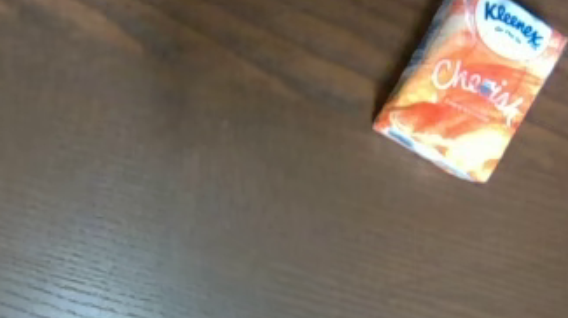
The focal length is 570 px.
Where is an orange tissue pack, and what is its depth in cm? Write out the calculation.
Pixel: (488, 53)
Endpoints: (428, 158), (515, 4)
Apparent size = √((515 − 428)² + (158 − 4)²) = 177 px
Real size ≈ 7.3 cm
Distance from the camera = focal length × real size ÷ apparent size = 570 × 7.3 ÷ 177 = 23.5 cm
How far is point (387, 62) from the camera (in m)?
0.27
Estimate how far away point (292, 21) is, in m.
0.26
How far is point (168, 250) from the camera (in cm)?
26.9
